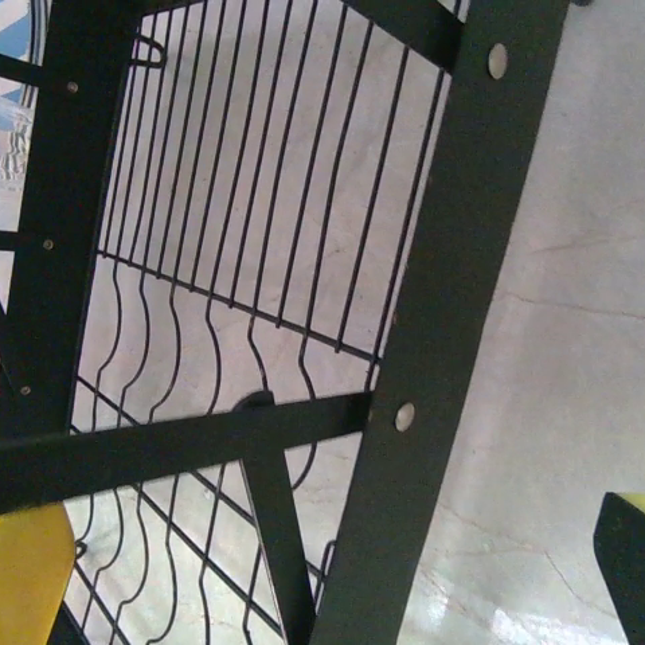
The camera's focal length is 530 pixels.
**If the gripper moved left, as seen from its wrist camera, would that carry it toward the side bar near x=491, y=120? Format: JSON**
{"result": "no"}

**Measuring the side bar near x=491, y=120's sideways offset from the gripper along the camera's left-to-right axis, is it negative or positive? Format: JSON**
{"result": "positive"}

